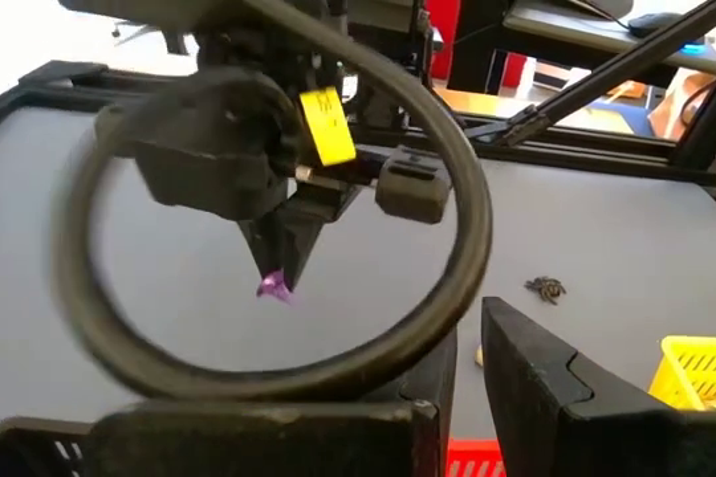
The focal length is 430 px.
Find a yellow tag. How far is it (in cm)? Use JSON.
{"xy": [329, 105], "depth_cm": 16.9}
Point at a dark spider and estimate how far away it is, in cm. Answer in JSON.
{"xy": [545, 285], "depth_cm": 34.7}
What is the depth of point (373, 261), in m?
0.345
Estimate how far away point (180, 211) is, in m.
0.359
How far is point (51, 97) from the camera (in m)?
0.440
